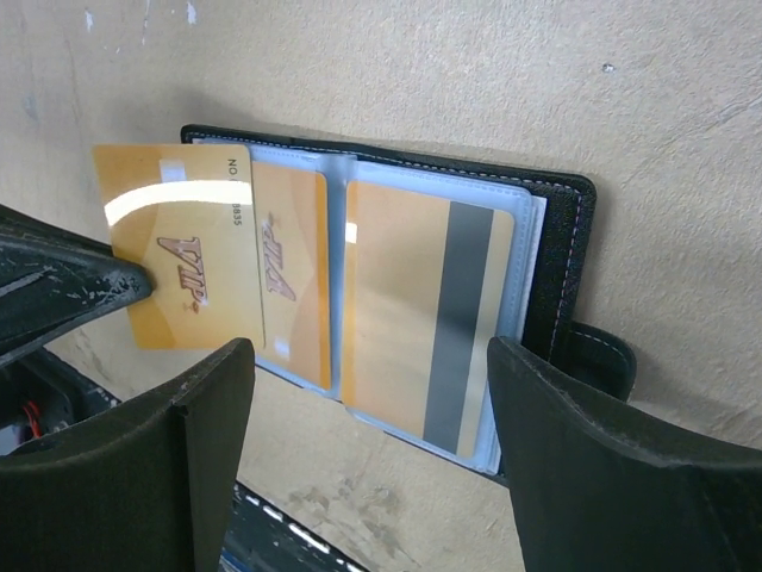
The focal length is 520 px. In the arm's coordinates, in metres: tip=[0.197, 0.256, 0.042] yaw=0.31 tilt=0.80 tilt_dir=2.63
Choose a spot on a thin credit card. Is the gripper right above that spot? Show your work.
Thin credit card: at (426, 243)
Spot straight below the gripper: (415, 319)
Error right in the picture ≈ 0.004 m
Error up in the picture ≈ 0.027 m
Picture right, in the arm's axes = (cos(yaw), sin(yaw)) = (cos(0.31), sin(0.31)) = (0.952, 0.305)
Picture up, in the arm's axes = (-sin(yaw), cos(yaw)) = (-0.305, 0.952)
Move = error right * picture right + error up * picture up = 0.004 * (0.952, 0.305) + 0.027 * (-0.305, 0.952) = (-0.004, 0.027) m
New position = tip + move = (0.197, 0.256) + (-0.004, 0.027) = (0.193, 0.283) m
Distance to move = sqrt((-0.004)^2 + 0.027^2) = 0.027 m
Lined up (within 0.02 m)? 0.027 >= 0.02, so no
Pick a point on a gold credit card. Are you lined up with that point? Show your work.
Gold credit card: at (177, 187)
Spot straight below the gripper: (415, 319)
Error right in the picture ≈ -0.086 m
Error up in the picture ≈ 0.038 m
Picture right, in the arm's axes = (cos(yaw), sin(yaw)) = (cos(0.31), sin(0.31)) = (0.952, 0.305)
Picture up, in the arm's axes = (-sin(yaw), cos(yaw)) = (-0.305, 0.952)
Move = error right * picture right + error up * picture up = -0.086 * (0.952, 0.305) + 0.038 * (-0.305, 0.952) = (-0.093, 0.010) m
New position = tip + move = (0.197, 0.256) + (-0.093, 0.010) = (0.104, 0.266) m
Distance to move = sqrt((-0.093)^2 + 0.010^2) = 0.094 m
Lined up (within 0.02 m)? 0.094 >= 0.02, so no
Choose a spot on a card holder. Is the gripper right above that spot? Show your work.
Card holder: at (472, 199)
Spot straight below the gripper: (415, 319)
Error right in the picture ≈ 0.018 m
Error up in the picture ≈ 0.042 m
Picture right, in the arm's axes = (cos(yaw), sin(yaw)) = (cos(0.31), sin(0.31)) = (0.952, 0.305)
Picture up, in the arm's axes = (-sin(yaw), cos(yaw)) = (-0.305, 0.952)
Move = error right * picture right + error up * picture up = 0.018 * (0.952, 0.305) + 0.042 * (-0.305, 0.952) = (0.004, 0.045) m
New position = tip + move = (0.197, 0.256) + (0.004, 0.045) = (0.201, 0.301) m
Distance to move = sqrt(0.004^2 + 0.045^2) = 0.045 m
Lined up (within 0.02 m)? 0.045 >= 0.02, so no
